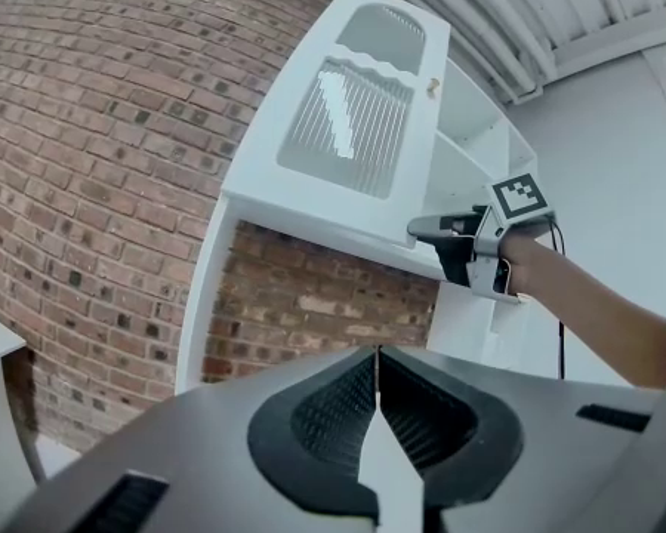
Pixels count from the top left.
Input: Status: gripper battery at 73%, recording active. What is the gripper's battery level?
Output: 73%
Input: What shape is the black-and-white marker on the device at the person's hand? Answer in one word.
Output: Square
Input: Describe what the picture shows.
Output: A gripper's dark jaws point toward a white cabinet with a glass-panelled door against a brick wall, while a person's arm reaches in from the right wearing or holding a device with a black-and-white marker.
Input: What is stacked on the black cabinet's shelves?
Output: The cabinet is white, not black.
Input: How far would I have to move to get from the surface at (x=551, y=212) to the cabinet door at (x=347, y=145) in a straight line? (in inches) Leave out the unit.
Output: 12.8
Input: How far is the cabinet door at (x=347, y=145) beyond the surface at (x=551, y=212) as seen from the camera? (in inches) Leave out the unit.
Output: 7.2
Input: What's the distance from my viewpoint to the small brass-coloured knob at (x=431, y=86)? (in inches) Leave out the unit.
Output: 14.0
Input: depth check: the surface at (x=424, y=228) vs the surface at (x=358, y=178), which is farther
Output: surface at (x=358, y=178)
